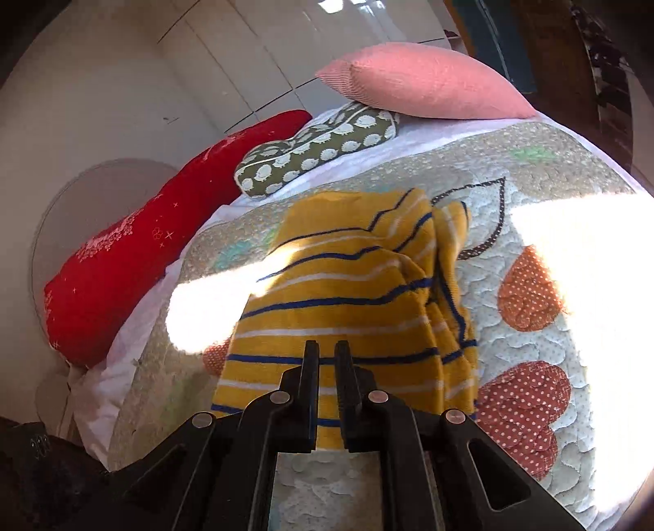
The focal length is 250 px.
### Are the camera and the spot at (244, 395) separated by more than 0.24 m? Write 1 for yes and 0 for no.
0

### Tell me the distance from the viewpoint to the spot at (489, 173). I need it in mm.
I'd say 241 mm.

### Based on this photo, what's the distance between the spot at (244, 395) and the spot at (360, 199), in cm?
Straight line: 23.3 cm.

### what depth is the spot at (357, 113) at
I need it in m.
0.455 m.

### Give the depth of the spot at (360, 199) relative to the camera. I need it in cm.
The spot at (360, 199) sits about 27.7 cm away.

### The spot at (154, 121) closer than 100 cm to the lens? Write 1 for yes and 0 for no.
0

